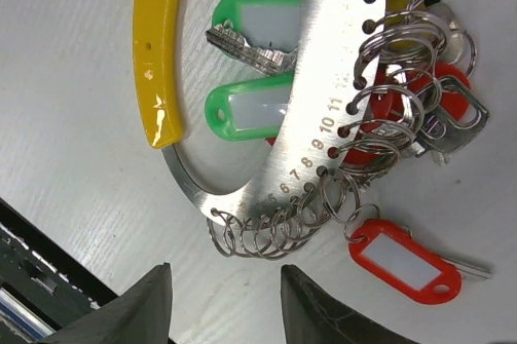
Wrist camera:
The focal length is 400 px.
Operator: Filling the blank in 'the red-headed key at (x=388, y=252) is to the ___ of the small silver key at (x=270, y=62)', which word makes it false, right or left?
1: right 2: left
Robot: 2: left
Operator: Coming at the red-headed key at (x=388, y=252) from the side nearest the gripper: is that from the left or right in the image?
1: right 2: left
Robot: 2: left
